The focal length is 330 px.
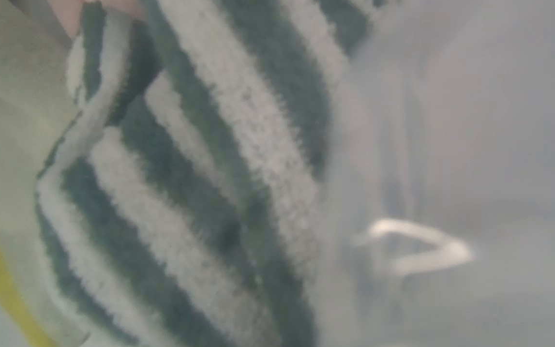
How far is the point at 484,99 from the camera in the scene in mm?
131

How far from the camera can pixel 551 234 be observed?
129 mm

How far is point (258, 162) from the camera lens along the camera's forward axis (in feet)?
0.20

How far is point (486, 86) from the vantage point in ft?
0.43

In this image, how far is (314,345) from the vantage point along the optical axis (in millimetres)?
70
